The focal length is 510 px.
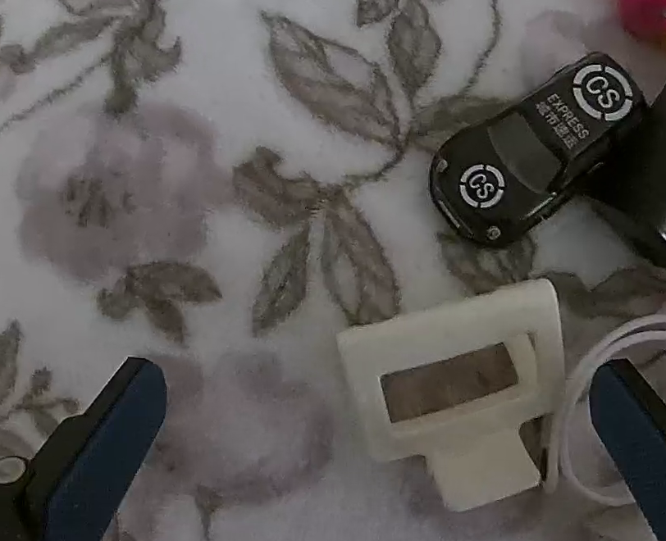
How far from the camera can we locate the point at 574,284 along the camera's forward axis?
0.14 metres

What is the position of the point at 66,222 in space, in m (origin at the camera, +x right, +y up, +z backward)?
(-0.085, 0.013, -0.144)

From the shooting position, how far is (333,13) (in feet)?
0.49

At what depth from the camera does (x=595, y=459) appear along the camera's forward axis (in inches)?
5.06

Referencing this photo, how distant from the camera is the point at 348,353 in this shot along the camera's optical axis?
11.0 cm

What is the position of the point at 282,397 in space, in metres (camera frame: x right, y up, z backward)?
(-0.014, -0.035, -0.137)

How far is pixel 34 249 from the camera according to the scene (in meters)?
0.14

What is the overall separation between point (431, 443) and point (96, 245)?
110 mm

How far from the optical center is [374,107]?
0.14 metres

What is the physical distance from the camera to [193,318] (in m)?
0.14

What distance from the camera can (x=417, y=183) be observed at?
14.2 cm

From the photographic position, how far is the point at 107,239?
0.14 meters

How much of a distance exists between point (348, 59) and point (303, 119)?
0.96 inches

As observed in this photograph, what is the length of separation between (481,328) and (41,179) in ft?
0.46

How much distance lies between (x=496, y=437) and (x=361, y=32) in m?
0.12

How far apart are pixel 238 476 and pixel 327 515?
2.8 centimetres

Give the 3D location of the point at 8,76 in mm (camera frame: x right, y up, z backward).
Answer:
(-124, 68, -150)

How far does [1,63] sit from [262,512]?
182 mm
